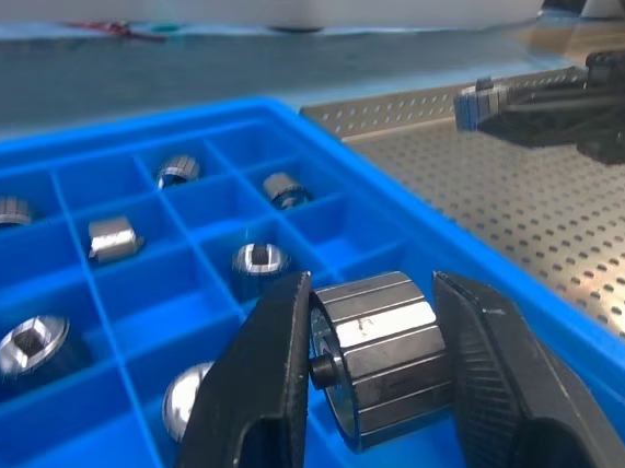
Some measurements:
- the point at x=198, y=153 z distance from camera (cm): 31
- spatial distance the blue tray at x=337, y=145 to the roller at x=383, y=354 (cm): 21
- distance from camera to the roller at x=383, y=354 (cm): 8
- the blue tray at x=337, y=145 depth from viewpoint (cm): 28
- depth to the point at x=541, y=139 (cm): 22
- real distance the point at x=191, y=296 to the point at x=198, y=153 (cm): 12
